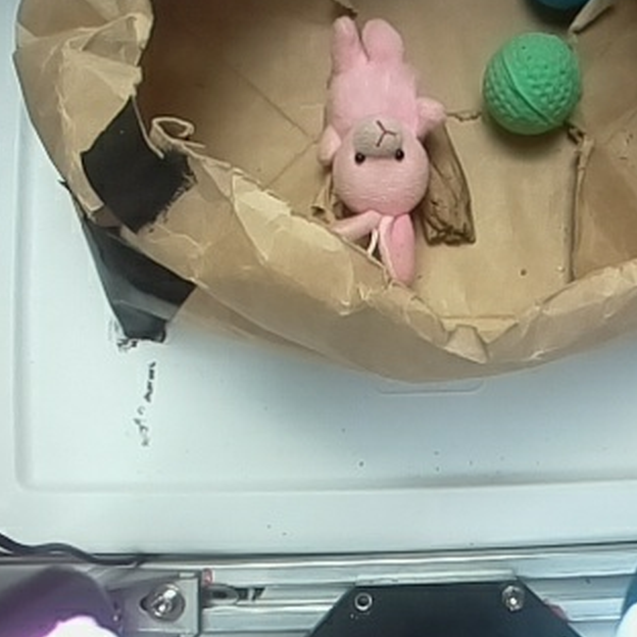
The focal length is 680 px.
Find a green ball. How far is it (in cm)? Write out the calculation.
Position in the image: (533, 72)
Edge pixels: (531, 33), (531, 133)
Apparent size = 133 - 33 = 100 px
Real size ~ 3.9 cm
Distance from the camera = focal length * real size / apparent size = 680 * 3.9 / 100 = 26.5 cm
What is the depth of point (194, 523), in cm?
28.8
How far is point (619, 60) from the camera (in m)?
0.292
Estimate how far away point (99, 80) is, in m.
0.185
